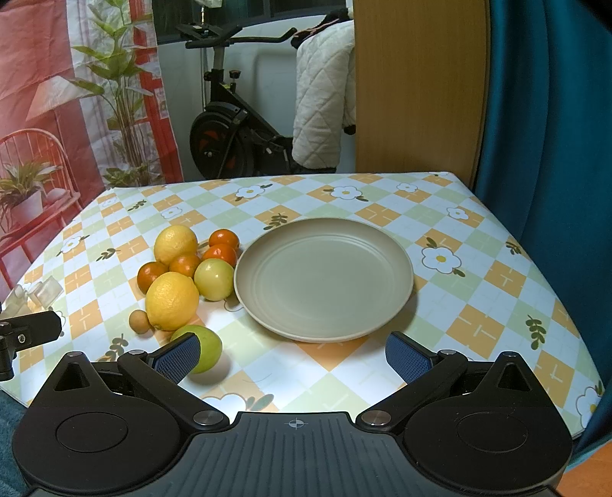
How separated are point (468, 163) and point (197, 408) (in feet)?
2.313

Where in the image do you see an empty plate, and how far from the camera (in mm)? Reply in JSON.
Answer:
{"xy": [325, 229], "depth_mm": 385}

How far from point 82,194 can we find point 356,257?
3.502 feet

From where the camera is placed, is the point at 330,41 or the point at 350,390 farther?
the point at 330,41

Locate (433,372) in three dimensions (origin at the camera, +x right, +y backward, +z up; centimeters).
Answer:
(4.1, -7.5, -3.1)

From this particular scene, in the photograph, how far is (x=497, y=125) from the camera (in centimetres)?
43.3

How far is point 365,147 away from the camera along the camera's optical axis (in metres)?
0.673

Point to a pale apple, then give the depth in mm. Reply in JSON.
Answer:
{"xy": [213, 279], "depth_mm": 299}

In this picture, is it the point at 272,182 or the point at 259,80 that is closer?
the point at 272,182

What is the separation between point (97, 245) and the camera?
0.442m

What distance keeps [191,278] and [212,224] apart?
0.180 metres

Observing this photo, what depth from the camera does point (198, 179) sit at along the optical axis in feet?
5.320

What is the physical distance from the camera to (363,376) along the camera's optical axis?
0.781 feet

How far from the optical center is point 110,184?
951mm

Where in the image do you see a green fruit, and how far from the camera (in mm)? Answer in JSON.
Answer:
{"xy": [210, 346], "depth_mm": 239}

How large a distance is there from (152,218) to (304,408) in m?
0.442

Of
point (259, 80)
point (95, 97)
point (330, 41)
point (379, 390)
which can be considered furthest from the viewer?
point (259, 80)

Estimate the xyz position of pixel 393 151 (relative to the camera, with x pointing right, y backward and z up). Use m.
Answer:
(0.241, -0.640, 0.287)

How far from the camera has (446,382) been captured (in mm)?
69

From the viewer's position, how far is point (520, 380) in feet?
0.205
